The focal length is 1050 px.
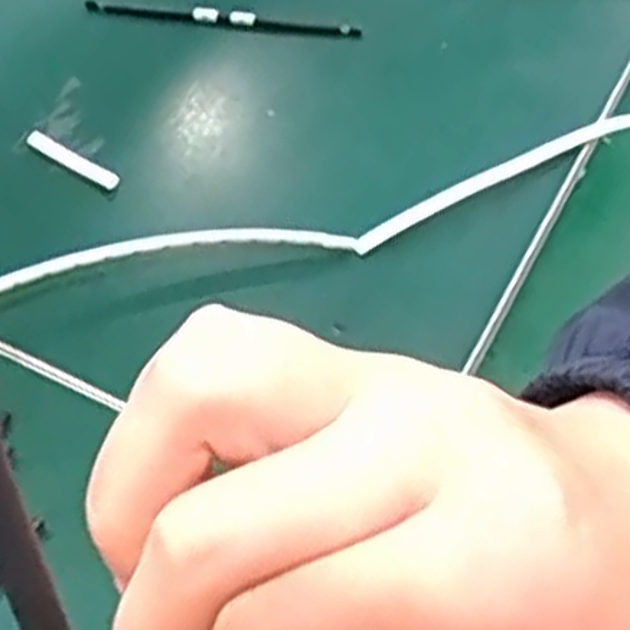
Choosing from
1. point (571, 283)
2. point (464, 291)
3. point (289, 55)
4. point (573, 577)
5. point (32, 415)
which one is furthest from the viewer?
point (571, 283)

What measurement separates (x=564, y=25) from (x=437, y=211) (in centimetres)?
18.6

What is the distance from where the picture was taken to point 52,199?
51.2cm

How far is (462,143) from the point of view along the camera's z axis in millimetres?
543

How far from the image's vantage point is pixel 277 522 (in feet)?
0.53

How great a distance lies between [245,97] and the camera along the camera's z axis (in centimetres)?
56.6

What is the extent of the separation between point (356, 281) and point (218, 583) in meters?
0.34

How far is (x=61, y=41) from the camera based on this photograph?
1.910 feet

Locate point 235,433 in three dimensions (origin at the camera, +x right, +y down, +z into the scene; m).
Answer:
(-0.012, 0.018, 0.171)

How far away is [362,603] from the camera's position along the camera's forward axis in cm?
15.3

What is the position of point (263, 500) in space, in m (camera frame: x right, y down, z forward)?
(-0.008, 0.028, 0.164)

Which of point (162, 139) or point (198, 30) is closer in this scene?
point (162, 139)

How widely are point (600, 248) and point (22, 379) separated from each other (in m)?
1.10

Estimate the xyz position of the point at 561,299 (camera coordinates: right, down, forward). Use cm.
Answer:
(32.4, -2.1, 137.1)

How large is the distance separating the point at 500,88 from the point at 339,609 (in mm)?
462

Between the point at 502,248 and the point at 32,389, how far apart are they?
232 millimetres

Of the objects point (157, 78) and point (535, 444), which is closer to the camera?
point (535, 444)

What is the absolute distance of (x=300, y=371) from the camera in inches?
7.17

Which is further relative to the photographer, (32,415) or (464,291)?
(464,291)

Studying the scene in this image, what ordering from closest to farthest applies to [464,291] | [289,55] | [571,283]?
[464,291] < [289,55] < [571,283]

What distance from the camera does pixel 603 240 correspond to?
1.41 m

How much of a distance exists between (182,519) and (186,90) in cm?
43.1

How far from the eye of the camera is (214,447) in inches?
6.71
